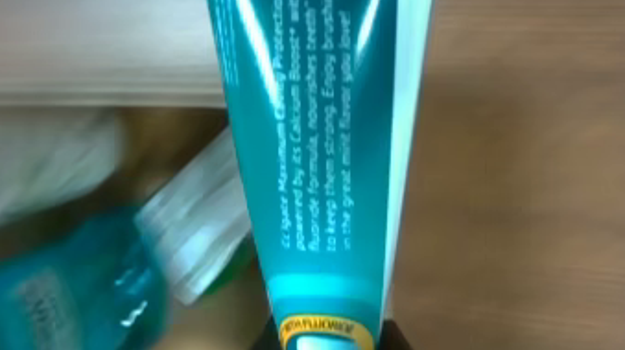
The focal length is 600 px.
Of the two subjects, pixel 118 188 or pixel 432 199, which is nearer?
pixel 432 199

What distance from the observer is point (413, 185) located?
0.891 ft

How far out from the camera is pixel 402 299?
0.935 ft

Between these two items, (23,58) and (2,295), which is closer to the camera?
(2,295)

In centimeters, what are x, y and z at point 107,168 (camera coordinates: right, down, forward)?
(-9.8, -0.4, 29.5)

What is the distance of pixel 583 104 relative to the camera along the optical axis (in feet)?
0.77

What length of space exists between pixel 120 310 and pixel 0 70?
0.543ft

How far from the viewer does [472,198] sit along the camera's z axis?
0.26m

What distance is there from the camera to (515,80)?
24.3cm

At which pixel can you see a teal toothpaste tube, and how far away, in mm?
(312,70), 60 mm

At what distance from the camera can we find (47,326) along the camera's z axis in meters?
0.26

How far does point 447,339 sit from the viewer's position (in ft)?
0.92

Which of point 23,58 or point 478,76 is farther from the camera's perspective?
point 23,58

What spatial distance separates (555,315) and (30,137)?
0.23 meters

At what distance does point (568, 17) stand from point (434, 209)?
10.0 centimetres

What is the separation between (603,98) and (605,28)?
2.8cm

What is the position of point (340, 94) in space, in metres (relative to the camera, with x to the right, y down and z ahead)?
(0.003, -0.008, 0.060)

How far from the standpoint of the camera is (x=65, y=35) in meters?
0.33
